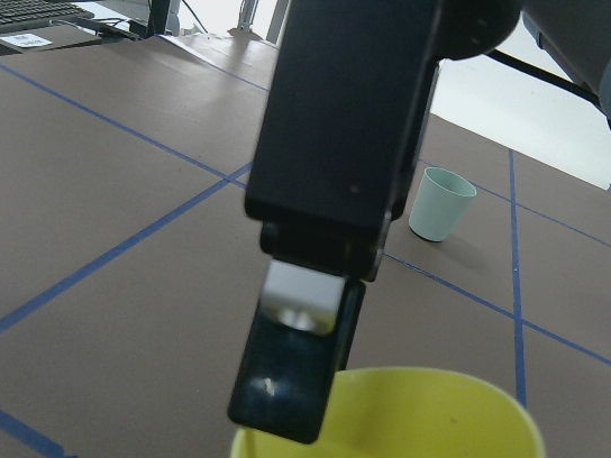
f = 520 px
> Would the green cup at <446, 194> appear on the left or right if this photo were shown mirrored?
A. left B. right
A
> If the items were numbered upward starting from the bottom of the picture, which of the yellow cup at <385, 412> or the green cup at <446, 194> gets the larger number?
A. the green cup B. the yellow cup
A
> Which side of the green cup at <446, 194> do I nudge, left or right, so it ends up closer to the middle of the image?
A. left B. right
B
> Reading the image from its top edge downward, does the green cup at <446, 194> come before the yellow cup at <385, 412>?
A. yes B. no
A
